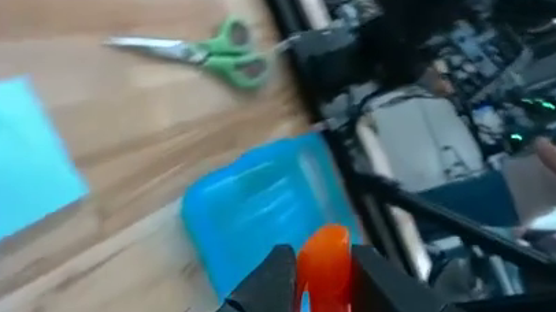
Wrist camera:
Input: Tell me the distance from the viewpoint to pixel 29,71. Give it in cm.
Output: I'd say 28.1 cm.
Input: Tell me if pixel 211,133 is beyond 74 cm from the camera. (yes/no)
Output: no
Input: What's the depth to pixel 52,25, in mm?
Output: It's roughly 307 mm from the lens.
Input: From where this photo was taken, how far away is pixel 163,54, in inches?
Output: Its depth is about 15.2 in.
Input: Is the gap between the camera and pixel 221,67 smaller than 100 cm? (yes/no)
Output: yes
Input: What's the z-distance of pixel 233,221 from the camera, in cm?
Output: Roughly 38.1 cm.
